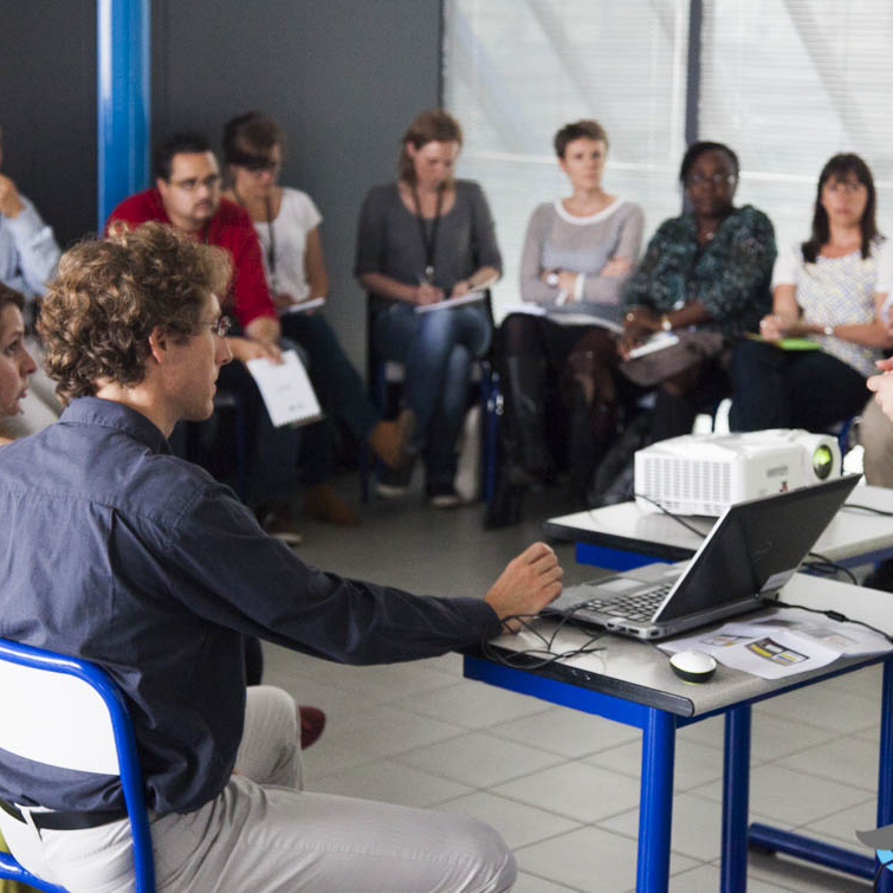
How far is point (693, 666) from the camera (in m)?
2.088
